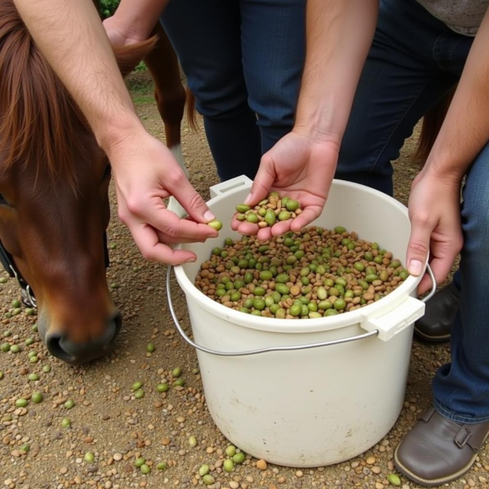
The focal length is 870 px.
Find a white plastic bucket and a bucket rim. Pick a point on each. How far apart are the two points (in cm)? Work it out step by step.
White plastic bucket: pixel (316, 376), depth ≈ 115.0 cm
Bucket rim: pixel (309, 322), depth ≈ 108.1 cm
Difference across the image ≈ 8.0 cm
Depth difference = 115.0 − 108.1 = 6.9 cm
Distance = √(difference across the image² + depth difference²) = √(8.0² + 6.9²) = 10.6 cm
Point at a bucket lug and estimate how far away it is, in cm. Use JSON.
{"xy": [395, 319], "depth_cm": 109.7}
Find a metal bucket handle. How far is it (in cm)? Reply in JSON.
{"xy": [273, 347], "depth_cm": 110.4}
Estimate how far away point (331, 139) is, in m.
1.279
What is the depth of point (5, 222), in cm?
128.4
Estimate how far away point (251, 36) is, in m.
1.445
